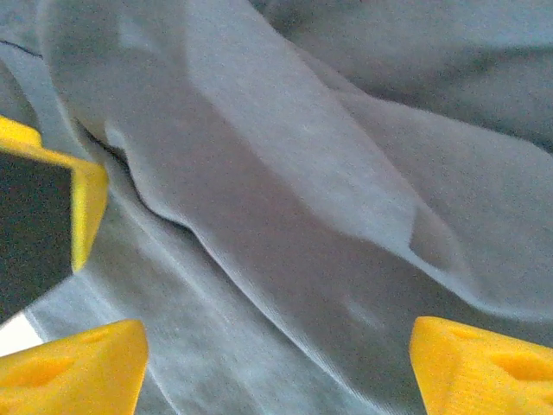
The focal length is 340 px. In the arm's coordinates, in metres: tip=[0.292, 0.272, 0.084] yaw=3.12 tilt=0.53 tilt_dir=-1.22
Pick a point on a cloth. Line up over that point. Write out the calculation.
Cloth: pixel (302, 207)
Spot straight below the gripper: (290, 315)
Offset right in the image ≈ 0.003 m
Offset up in the image ≈ 0.037 m
Image right, in the arm's axes = (cos(yaw), sin(yaw)) = (cos(3.12), sin(3.12)) = (-1.000, 0.022)
Image up, in the arm's axes = (-sin(yaw), cos(yaw)) = (-0.022, -1.000)
Move = offset right × image right + offset up × image up = 0.003 × (-1.000, 0.022) + 0.037 × (-0.022, -1.000) = (-0.004, -0.037) m
Target = tip + move = (0.292, 0.272) + (-0.004, -0.037) = (0.288, 0.235) m
Distance to move = √((-0.004)² + (-0.037)²) = 0.037 m
Lined up already (within 0.02 m)? 0.037 ≥ 0.02, so no
